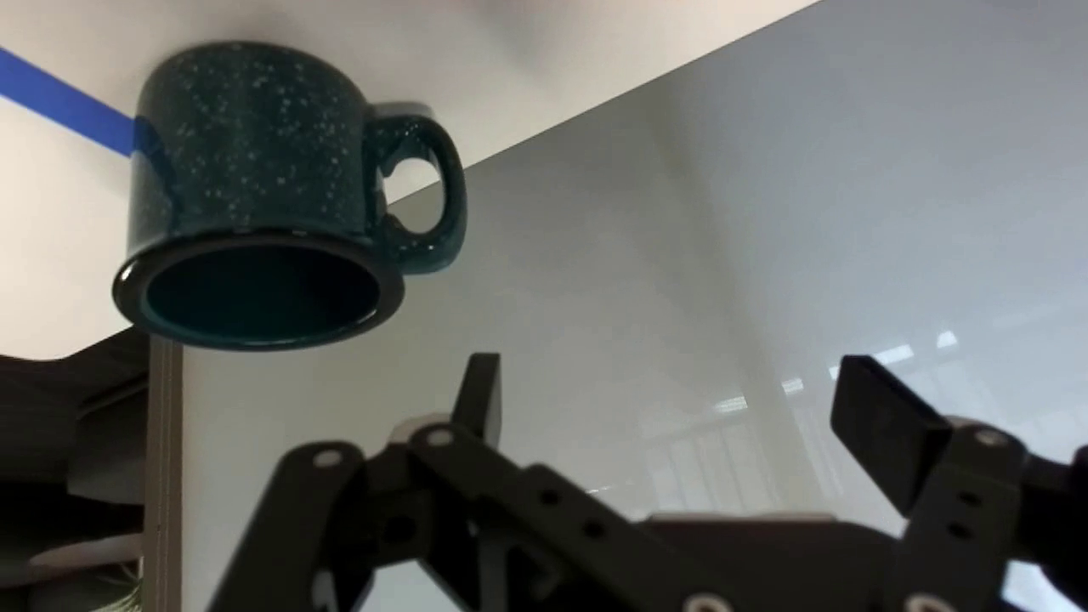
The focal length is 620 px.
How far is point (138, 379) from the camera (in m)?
2.003
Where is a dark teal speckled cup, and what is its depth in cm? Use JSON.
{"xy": [254, 145], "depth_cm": 21.6}
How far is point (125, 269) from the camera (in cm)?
21.3
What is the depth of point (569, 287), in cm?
101.1
